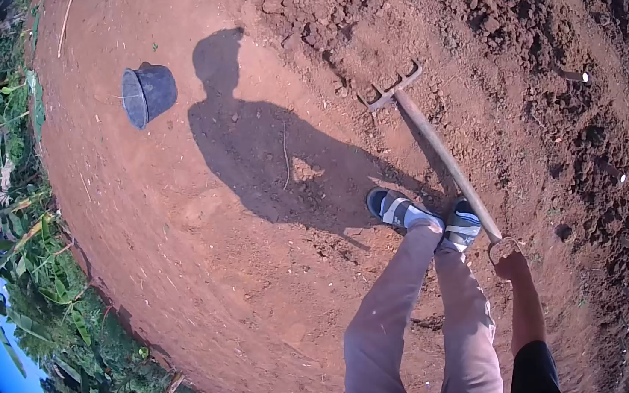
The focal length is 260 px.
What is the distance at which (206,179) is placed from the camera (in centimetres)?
129.8

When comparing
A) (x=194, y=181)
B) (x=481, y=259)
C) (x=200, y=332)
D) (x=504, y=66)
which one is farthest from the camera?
(x=200, y=332)

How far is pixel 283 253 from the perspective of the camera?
1.322m

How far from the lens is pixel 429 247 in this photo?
0.677 meters

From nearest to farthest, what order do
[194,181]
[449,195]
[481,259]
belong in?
[449,195] < [481,259] < [194,181]

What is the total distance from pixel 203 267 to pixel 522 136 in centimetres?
169.9

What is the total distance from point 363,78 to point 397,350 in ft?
2.254

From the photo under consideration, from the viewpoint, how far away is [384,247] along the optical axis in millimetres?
908

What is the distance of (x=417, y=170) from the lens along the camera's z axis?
73.5cm

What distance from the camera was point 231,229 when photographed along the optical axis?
135.5 centimetres

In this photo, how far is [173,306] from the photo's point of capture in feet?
7.719

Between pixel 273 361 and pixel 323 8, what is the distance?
2245mm

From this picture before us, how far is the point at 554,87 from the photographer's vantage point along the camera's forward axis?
1.480 feet

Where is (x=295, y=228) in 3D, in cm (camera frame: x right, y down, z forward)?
(-8.8, 14.8, 120.9)

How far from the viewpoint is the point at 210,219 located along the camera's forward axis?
135.5 centimetres

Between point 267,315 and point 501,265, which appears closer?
point 501,265

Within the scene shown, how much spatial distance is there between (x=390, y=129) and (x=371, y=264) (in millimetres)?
506

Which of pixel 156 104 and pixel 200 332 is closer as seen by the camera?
pixel 156 104

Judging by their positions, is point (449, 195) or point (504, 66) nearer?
point (504, 66)

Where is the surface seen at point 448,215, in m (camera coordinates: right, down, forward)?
(0.411, 0.064, 0.734)

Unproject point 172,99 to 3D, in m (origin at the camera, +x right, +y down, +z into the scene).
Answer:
(-0.743, -0.476, 1.139)

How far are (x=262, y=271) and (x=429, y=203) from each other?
97.3 centimetres

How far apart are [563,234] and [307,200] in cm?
97.7
